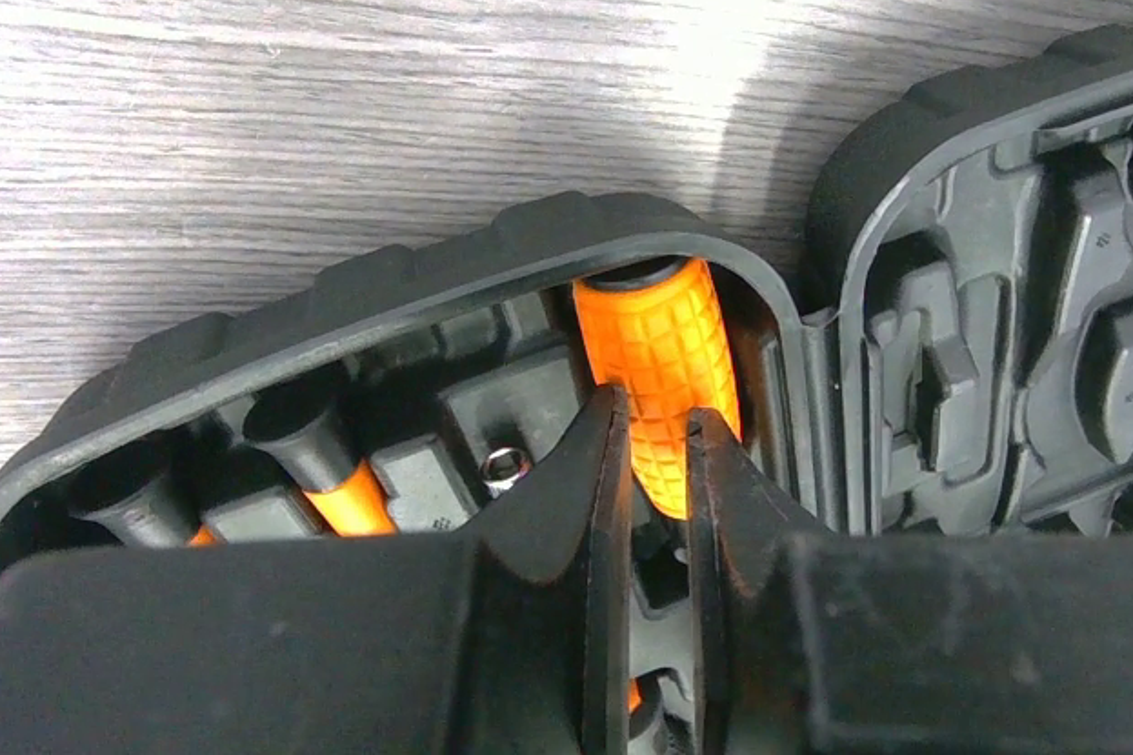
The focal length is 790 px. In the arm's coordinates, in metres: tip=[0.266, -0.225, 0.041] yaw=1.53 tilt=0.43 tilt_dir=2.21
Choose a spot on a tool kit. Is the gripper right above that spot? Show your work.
Tool kit: pixel (1039, 346)
Where the gripper would land: (615, 327)
Gap right in the image ≈ 0.105 m
Gap up in the image ≈ -0.019 m
Image right, in the arm's axes = (cos(yaw), sin(yaw)) = (cos(1.53), sin(1.53)) = (0.041, 0.999)
Image up, in the arm's axes = (-sin(yaw), cos(yaw)) = (-0.999, 0.041)
Move = gap right × image right + gap up × image up = 0.105 × (0.041, 0.999) + (-0.019) × (-0.999, 0.041) = (0.023, 0.104) m
Target = tip + move = (0.266, -0.225) + (0.023, 0.104) = (0.289, -0.121) m
Length of the move = √(0.023² + 0.104²) = 0.107 m
Lined up (within 0.02 m)? 0.107 ≥ 0.02, so no
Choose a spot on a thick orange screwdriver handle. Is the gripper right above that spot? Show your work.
Thick orange screwdriver handle: pixel (648, 308)
Where the gripper would land: (615, 327)
Gap right in the image ≈ -0.003 m
Gap up in the image ≈ 0.027 m
Image right, in the arm's axes = (cos(yaw), sin(yaw)) = (cos(1.53), sin(1.53)) = (0.041, 0.999)
Image up, in the arm's axes = (-sin(yaw), cos(yaw)) = (-0.999, 0.041)
Move = gap right × image right + gap up × image up = -0.003 × (0.041, 0.999) + 0.027 × (-0.999, 0.041) = (-0.027, -0.002) m
Target = tip + move = (0.266, -0.225) + (-0.027, -0.002) = (0.239, -0.227) m
Length of the move = √((-0.027)² + (-0.002)²) = 0.027 m
Lined up (within 0.02 m)? 0.027 ≥ 0.02, so no
